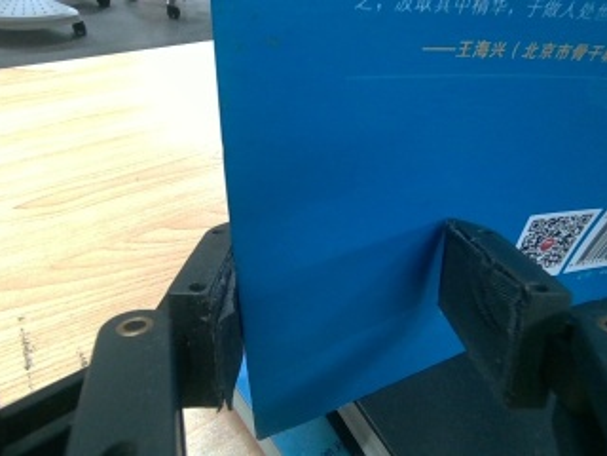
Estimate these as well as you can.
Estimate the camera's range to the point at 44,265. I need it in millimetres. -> 219
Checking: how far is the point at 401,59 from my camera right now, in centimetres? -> 7.2
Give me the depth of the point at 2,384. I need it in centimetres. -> 17.5
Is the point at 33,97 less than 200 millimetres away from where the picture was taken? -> no
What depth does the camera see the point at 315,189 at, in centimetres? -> 7.8
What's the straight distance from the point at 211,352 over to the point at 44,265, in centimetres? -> 19.2
